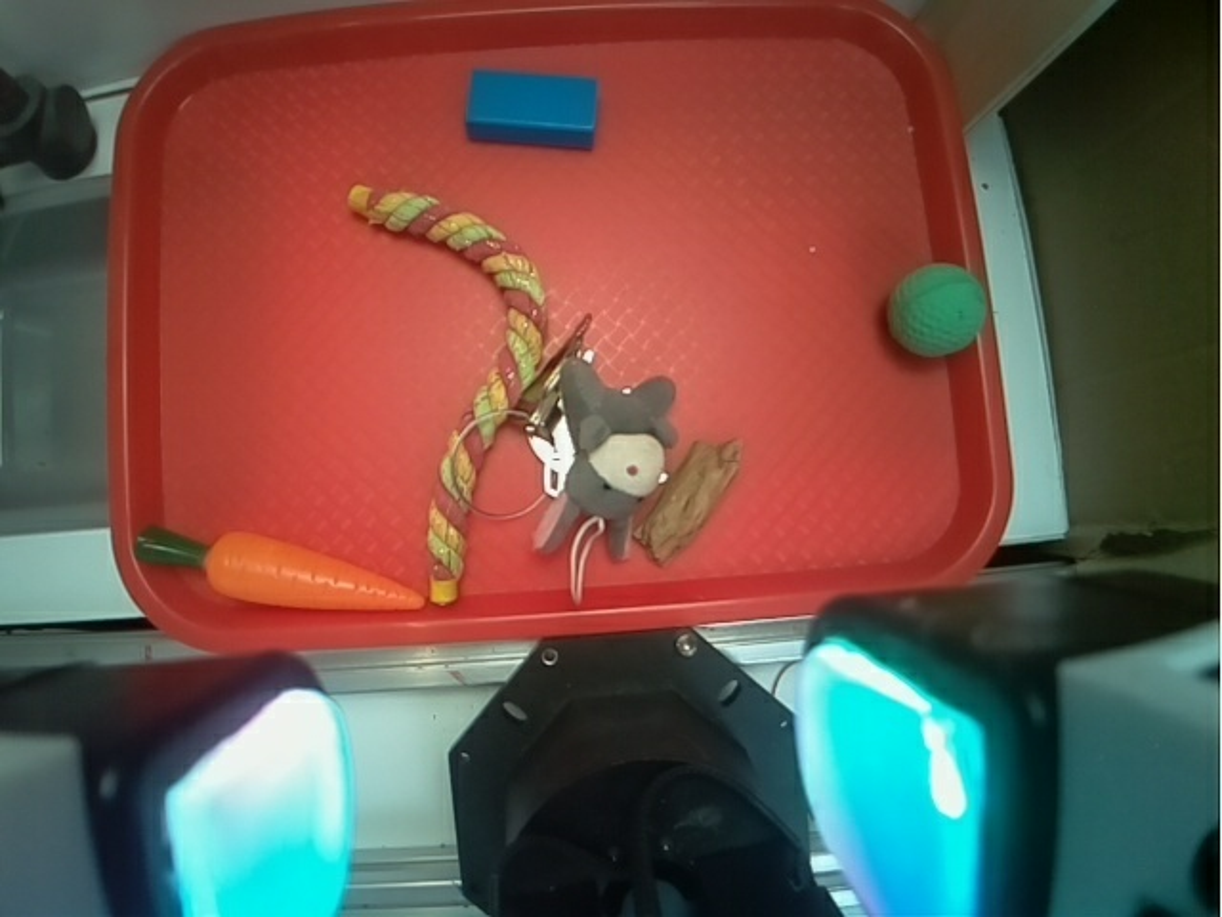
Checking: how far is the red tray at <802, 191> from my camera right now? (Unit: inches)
12.3

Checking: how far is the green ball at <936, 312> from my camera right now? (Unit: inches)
11.1

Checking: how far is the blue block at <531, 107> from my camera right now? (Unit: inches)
11.9

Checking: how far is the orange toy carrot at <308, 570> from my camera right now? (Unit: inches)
11.1

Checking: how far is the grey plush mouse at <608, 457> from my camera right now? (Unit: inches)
10.8

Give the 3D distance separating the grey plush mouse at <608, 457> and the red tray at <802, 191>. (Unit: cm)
17.3

